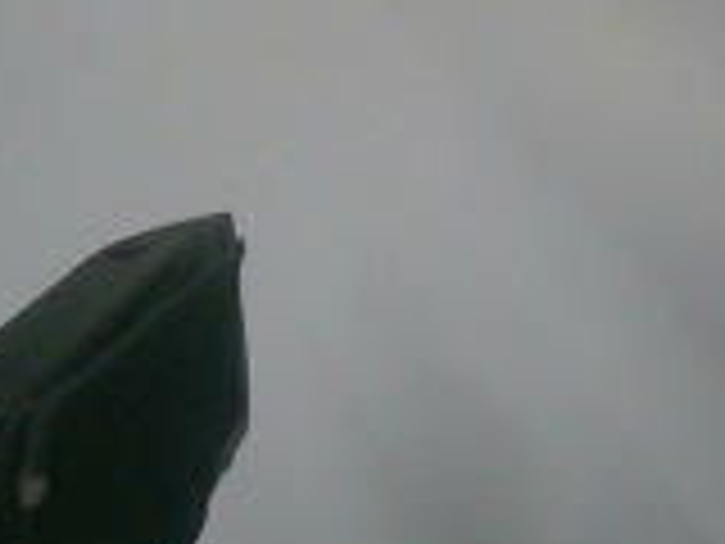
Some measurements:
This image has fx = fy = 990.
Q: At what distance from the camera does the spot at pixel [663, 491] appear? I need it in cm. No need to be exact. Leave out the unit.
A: 15
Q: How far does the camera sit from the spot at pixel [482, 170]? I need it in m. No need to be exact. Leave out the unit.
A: 0.19
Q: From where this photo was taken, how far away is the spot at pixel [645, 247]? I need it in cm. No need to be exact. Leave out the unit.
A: 17
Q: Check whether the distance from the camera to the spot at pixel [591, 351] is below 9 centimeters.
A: no
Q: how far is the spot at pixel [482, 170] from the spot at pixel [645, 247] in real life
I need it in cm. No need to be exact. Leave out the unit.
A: 4
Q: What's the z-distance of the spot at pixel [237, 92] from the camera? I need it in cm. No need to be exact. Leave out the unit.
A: 21
